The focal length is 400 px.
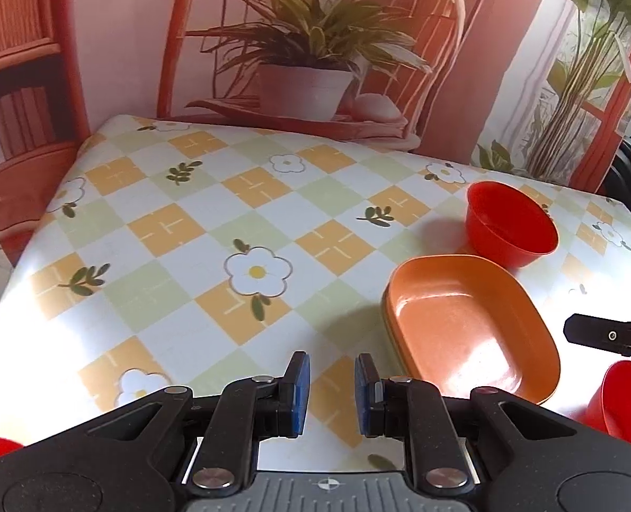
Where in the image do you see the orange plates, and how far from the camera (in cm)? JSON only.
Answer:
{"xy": [470, 328], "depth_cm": 29.7}

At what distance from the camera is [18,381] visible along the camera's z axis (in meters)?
0.21

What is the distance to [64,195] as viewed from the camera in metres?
0.34

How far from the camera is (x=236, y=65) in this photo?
0.47 metres

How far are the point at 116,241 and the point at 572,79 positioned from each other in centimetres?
72.4

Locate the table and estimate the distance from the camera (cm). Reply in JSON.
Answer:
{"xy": [168, 249], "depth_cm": 31.8}

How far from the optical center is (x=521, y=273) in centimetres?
38.2

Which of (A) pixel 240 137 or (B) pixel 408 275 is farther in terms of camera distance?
(A) pixel 240 137

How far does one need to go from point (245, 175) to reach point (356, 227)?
127mm

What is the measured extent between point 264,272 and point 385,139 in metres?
0.38

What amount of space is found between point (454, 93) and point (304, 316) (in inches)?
17.82

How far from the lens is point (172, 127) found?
46.0cm

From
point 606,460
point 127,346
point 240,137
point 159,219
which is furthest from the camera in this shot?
point 240,137

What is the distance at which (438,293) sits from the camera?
1.021ft

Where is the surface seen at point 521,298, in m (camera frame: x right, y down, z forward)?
(0.172, 0.034, 0.302)

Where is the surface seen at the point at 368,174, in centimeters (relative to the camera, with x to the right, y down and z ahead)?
(6.0, -9.3, 44.9)

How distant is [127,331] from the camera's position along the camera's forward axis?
259 mm

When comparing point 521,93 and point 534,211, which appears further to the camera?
point 521,93

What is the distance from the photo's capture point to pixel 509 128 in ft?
2.02
